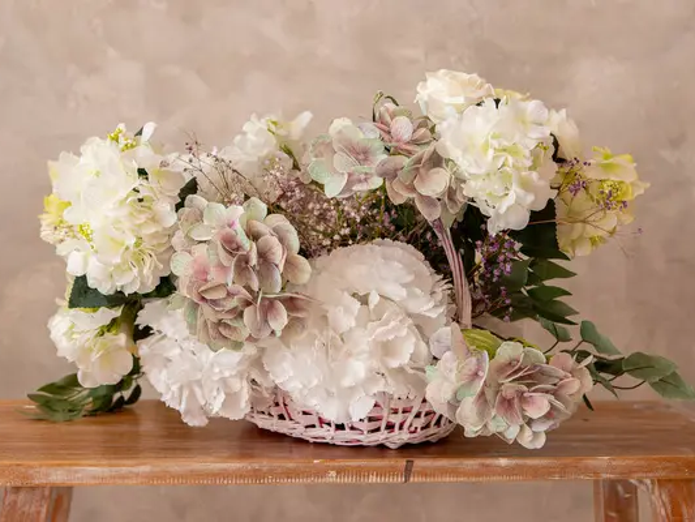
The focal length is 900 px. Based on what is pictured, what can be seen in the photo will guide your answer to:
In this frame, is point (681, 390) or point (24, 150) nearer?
point (681, 390)

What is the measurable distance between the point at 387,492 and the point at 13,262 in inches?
32.5

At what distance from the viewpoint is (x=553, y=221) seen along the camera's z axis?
3.65 feet

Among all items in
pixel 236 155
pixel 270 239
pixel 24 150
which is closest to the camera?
pixel 270 239

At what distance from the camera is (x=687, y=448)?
1.13 meters

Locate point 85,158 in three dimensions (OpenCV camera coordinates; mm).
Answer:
(-307, -120, 1052)

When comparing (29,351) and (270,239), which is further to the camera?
(29,351)

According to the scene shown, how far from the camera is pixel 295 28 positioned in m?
1.69

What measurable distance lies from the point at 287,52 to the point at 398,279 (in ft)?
2.66

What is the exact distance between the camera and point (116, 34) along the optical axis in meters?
1.65

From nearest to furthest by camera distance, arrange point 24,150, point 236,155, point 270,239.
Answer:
point 270,239
point 236,155
point 24,150

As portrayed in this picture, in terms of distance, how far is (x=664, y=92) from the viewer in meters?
1.75

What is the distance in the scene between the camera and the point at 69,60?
1643 millimetres

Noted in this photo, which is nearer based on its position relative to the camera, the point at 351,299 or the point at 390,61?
the point at 351,299

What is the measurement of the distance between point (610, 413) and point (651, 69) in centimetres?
73

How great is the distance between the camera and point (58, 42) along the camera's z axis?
5.38ft

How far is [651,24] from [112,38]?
103cm

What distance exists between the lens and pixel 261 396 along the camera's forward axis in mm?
1109

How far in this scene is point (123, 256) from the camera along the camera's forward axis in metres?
1.04

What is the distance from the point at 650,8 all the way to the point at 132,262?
1.20 meters

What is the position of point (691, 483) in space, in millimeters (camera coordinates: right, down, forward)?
(420, 271, 1091)

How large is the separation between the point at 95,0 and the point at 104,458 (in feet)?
3.11

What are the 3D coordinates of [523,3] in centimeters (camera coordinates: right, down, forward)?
(34, -50, 172)
